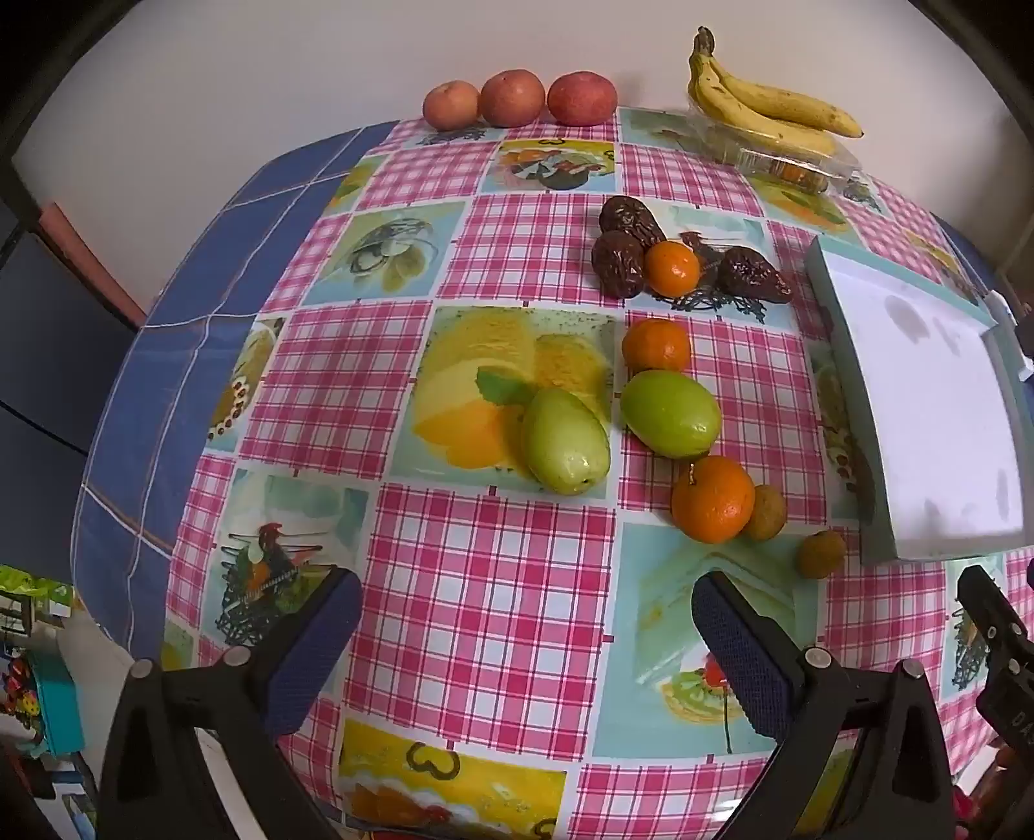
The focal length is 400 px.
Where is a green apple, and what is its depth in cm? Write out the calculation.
Position in the image: (565, 441)
Edges: (527, 408), (599, 480)
Span in the image = √((599 − 527)² + (480 − 408)²) = 102 px
Actual span ≈ 4.5 cm
Depth = focal length × actual span / span in the image = 400 × 4.5 / 102 = 17.6 cm
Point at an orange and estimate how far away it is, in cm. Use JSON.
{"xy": [712, 497], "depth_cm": 15.3}
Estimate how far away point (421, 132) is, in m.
0.366
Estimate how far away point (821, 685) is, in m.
0.051
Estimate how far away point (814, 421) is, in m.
0.189
